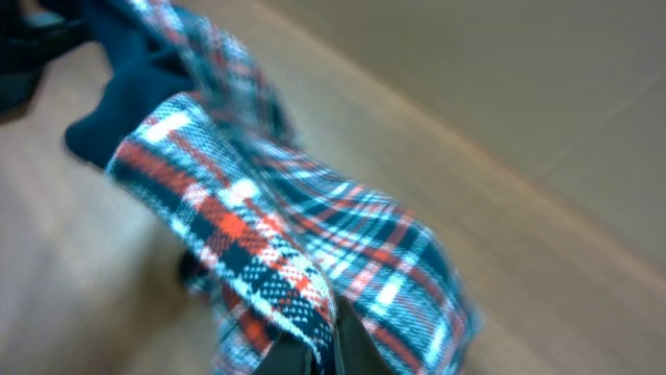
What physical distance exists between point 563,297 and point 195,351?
12.51 inches

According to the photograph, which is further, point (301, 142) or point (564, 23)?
point (301, 142)

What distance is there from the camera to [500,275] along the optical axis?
0.989 ft

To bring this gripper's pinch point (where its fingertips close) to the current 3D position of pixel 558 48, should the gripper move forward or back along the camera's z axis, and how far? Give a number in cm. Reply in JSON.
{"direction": "forward", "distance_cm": 14.6}

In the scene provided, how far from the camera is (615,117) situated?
243 millimetres

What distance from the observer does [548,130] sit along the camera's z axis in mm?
290

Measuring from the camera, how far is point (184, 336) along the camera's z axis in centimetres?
28.1

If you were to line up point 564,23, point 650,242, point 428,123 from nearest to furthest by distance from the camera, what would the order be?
point 564,23
point 650,242
point 428,123

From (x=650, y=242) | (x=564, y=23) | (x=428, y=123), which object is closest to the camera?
(x=564, y=23)

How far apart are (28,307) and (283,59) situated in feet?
1.199

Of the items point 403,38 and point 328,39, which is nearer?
point 403,38

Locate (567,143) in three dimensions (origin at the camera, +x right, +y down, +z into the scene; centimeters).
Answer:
(20.2, -3.7, 28.5)

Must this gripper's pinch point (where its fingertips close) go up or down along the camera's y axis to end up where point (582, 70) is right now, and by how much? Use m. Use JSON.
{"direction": "up", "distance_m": 0.118}

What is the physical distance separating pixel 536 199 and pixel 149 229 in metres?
0.383

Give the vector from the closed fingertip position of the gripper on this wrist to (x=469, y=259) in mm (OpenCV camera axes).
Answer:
(128, 32, 213)

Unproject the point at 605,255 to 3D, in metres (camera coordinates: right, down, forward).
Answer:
(0.254, 0.064, 0.308)

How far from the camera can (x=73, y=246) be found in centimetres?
32.0

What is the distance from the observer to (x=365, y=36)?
1.249ft

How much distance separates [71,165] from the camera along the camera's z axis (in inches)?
14.27

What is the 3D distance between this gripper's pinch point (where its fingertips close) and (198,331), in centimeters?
23.5

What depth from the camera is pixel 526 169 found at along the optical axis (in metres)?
0.335

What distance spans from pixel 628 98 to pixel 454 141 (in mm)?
156

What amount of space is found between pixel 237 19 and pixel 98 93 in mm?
206

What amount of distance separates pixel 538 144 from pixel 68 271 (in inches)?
17.59

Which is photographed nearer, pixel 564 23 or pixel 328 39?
pixel 564 23

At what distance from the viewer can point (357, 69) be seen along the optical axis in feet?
1.384

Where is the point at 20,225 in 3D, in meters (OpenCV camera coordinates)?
(-0.306, 0.039, 0.331)
